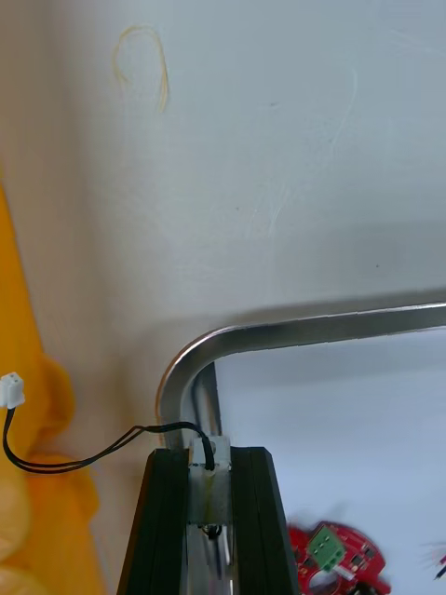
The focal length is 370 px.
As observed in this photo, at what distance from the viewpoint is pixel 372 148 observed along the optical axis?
0.525 ft

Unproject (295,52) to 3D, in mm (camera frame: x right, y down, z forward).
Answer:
(30, -100, 147)

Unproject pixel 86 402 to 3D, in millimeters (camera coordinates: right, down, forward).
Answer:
(-70, 54, 187)

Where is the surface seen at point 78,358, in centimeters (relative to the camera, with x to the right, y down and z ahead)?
(-7.1, 3.0, 18.0)

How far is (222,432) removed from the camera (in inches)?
7.58

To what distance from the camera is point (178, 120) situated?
0.496 ft

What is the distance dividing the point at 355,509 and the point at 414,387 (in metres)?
0.08

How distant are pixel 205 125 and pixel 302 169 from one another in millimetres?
46

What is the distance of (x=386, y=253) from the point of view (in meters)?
0.17

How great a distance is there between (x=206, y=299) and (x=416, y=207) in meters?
0.11

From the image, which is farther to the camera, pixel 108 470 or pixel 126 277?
pixel 108 470

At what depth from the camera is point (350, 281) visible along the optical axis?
0.18m

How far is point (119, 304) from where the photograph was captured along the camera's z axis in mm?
173

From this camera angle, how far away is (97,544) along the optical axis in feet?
0.70

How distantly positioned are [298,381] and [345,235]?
7.6cm

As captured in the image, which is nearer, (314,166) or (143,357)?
(314,166)

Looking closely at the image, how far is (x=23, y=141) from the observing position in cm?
15.0

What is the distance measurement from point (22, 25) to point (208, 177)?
0.09 meters

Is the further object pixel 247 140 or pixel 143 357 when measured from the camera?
pixel 143 357

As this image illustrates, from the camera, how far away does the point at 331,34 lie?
14.6 centimetres

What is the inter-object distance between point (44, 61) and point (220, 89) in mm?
72
